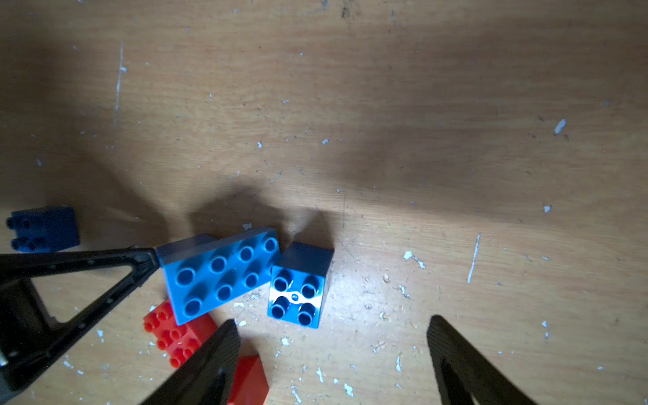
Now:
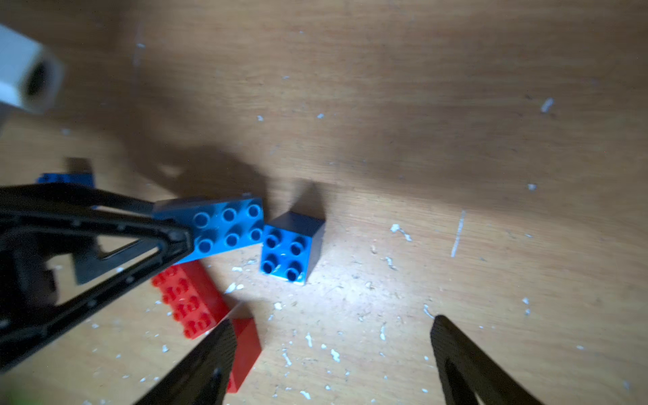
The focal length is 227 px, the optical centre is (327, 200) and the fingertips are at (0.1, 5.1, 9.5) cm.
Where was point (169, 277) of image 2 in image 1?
[165, 321]
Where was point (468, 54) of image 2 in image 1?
[478, 76]
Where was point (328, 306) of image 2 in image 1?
[340, 339]
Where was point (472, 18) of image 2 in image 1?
[481, 38]
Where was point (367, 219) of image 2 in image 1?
[378, 248]
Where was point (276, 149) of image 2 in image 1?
[278, 177]
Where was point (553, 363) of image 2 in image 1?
[575, 386]
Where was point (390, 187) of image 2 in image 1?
[401, 213]
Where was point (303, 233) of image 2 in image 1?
[314, 271]
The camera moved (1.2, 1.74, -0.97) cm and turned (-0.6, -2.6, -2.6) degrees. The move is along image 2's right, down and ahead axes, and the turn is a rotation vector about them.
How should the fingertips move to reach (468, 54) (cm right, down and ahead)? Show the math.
Match in image 1: (478, 76)
Lens distortion: small
Corrected for the turn = (478, 76) rotated by (0.6, 2.6, 2.6) degrees = (500, 76)
Shift in x = 500 - 468 = 32 px
Pixels from centre = 500 - 327 = 173 px
Depth = (focal length * move right - pixels from centre * move ahead) / shift = (227 * 1.2 - 173 * (-0.97)) / 32 = (272.4 - (-167.81)) / 32 = 440.21 / 32 = 13.8 cm
Right of the camera ≈ 8.6 cm
Down from the camera ≈ -8.3 cm
From the fingertips = (right, down, depth) - fingertips = (8.6, -8.3, 13.8) - (0.1, 5.1, 9.5) = (8.5, -13.4, 4.3) cm
Would the fingertips close on that exact spot? no
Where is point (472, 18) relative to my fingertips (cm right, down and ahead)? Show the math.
Match in image 1: (481, 38)
Lens distortion: small
Corrected for the turn = (481, 38) rotated by (0.6, 2.6, 2.6) degrees = (505, 37)
Shift in x = 505 - 472 = 33 px
Pixels from centre = 505 - 327 = 178 px
Depth = (focal length * move right - pixels from centre * move ahead) / shift = (227 * 1.2 - 178 * (-0.97)) / 33 = (272.4 - (-172.66)) / 33 = 445.06 / 33 = 13.5 cm
Right of the camera ≈ 8.6 cm
Down from the camera ≈ -10.2 cm
From the fingertips = (right, down, depth) - fingertips = (8.6, -10.2, 13.5) - (0.1, 5.1, 9.5) = (8.5, -15.3, 4.0) cm
Would the fingertips close on that exact spot? no
